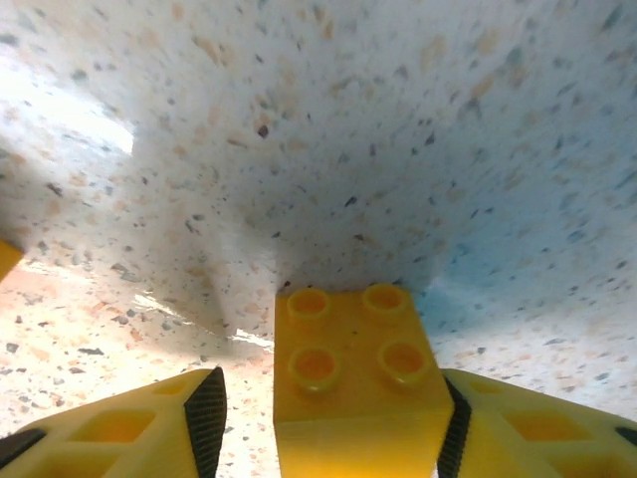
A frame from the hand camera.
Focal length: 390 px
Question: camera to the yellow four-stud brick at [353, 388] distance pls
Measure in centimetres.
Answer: 7.3

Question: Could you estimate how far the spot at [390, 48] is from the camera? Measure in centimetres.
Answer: 6.3

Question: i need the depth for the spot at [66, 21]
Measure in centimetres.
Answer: 5.7

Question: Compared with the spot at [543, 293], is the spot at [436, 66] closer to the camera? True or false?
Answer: true

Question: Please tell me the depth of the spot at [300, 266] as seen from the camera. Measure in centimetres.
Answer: 8.7

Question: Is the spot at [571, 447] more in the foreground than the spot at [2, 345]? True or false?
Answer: true

